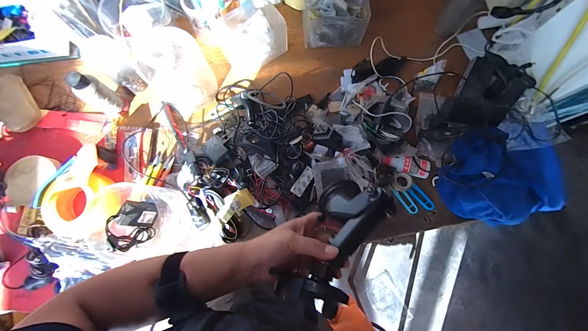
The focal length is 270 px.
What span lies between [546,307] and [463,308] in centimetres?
33.8

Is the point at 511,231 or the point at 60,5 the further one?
the point at 511,231

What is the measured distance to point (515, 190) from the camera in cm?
49.7

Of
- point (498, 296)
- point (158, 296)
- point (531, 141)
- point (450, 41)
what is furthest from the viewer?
point (498, 296)

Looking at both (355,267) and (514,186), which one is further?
(355,267)

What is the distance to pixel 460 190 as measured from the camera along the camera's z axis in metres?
0.541

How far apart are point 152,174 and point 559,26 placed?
879 millimetres

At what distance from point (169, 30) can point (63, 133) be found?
1.073ft

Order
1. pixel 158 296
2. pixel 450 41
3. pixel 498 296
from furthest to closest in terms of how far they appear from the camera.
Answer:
pixel 498 296 → pixel 450 41 → pixel 158 296

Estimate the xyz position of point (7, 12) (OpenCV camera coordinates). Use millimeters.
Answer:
(-613, -327, 567)

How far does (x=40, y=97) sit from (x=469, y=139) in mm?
947

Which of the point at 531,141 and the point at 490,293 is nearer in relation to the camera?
the point at 531,141

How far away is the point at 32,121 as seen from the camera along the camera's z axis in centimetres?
57.9

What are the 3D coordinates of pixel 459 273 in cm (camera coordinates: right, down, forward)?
(75.4, 49.1, 120.9)

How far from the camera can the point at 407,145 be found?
0.580m

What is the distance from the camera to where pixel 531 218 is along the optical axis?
121.9 cm

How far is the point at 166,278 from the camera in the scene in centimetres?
30.8

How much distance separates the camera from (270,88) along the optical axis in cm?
61.7

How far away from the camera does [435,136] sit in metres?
0.564

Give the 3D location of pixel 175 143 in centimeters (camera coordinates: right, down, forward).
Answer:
(-26.3, -4.8, 59.1)

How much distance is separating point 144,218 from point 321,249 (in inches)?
14.75

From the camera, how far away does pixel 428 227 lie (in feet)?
1.782

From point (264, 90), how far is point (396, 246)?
3.251 ft
